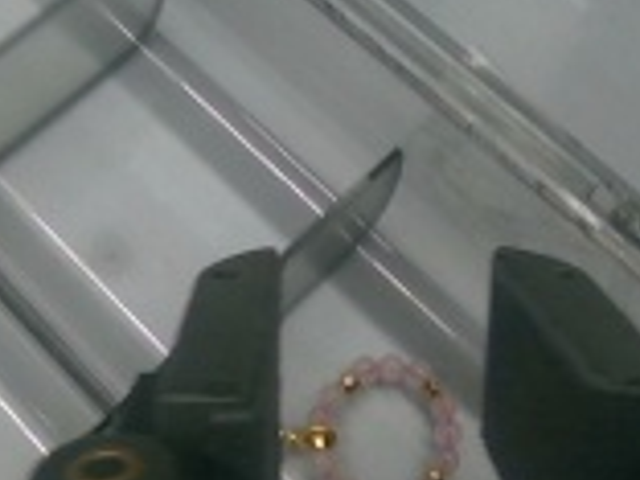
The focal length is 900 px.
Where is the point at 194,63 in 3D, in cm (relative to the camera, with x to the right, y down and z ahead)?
(-2.4, -3.4, 17.1)

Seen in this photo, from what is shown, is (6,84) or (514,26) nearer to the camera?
(6,84)

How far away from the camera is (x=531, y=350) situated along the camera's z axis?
0.281ft

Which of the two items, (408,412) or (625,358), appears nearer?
(625,358)

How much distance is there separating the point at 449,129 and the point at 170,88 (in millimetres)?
61

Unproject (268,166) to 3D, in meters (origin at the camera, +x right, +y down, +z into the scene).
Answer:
(-0.010, -0.013, 0.164)

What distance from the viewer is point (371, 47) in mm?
127

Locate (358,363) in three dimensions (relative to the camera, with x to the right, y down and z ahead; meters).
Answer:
(0.006, 0.021, 0.152)

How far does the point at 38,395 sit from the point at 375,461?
2.26 inches

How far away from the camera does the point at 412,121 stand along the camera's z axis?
0.442ft

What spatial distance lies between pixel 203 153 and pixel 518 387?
0.299 ft

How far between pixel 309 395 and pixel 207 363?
74mm

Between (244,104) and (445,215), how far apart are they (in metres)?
0.04

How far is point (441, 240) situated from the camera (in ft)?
0.51

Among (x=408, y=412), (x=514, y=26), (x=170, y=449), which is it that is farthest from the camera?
(x=514, y=26)

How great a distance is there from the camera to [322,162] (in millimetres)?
163

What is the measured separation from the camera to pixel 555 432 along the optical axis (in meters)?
0.08

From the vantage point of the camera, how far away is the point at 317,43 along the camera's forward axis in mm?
154

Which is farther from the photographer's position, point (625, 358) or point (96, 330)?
point (96, 330)

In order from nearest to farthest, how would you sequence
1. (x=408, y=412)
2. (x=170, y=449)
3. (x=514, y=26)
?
1. (x=170, y=449)
2. (x=408, y=412)
3. (x=514, y=26)

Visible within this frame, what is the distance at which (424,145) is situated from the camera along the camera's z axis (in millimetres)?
137

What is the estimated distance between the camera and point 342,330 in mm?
153
